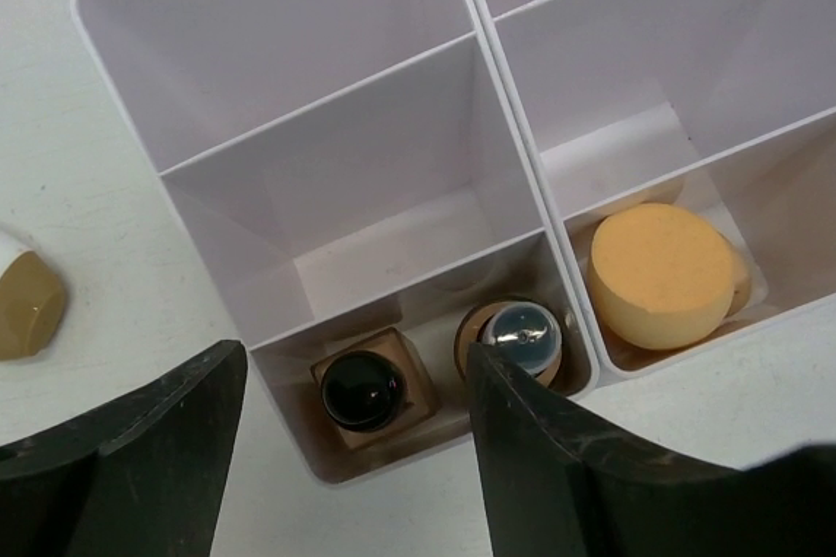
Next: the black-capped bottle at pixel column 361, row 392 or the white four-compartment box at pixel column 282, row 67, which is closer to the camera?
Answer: The black-capped bottle, by the look of it.
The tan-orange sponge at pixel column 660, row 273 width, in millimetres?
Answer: Best guess: 41 millimetres.
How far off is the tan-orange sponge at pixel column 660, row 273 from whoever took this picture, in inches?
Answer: Looks like 6.4 inches.
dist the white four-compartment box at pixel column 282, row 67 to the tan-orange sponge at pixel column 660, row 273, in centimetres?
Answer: I'd say 13.9 centimetres.
